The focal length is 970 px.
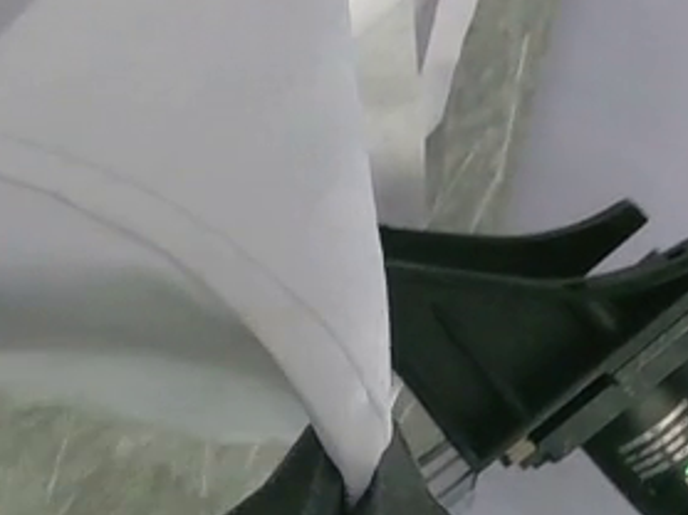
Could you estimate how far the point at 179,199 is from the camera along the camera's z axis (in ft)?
0.539

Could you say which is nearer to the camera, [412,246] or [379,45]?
[412,246]

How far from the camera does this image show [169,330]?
0.173m

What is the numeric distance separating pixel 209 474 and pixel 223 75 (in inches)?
13.10

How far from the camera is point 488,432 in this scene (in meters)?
0.311

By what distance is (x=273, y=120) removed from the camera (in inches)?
6.54

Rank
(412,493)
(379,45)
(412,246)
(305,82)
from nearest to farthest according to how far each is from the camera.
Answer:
(412,493) → (305,82) → (412,246) → (379,45)

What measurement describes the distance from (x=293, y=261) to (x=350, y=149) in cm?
2.2

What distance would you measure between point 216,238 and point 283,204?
1.2 centimetres

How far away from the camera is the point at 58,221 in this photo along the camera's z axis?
0.568 ft

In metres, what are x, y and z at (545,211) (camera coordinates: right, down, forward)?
(0.157, -0.035, 0.748)

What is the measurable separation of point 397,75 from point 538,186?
0.318m

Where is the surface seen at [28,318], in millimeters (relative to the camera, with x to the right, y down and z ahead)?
(-59, 12, 185)

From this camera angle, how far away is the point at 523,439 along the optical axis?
0.309 m

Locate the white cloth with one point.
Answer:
(8, 85)

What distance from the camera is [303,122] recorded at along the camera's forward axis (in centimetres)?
16.4

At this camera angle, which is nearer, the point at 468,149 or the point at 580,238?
the point at 580,238

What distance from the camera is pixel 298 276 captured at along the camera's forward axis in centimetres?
14.9
